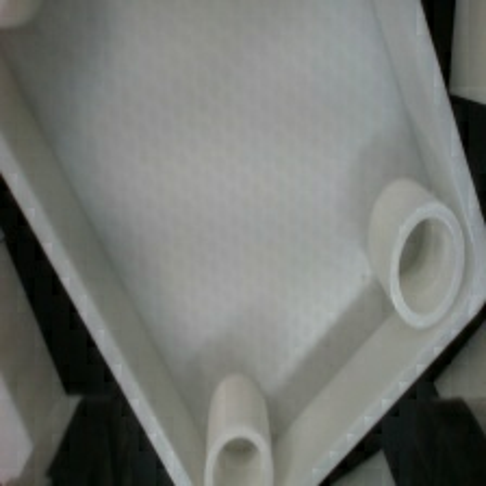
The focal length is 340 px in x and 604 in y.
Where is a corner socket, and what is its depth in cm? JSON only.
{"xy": [239, 435], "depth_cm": 18.1}
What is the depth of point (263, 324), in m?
0.18
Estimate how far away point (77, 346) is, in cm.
18.3
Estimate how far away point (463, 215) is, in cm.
17.8
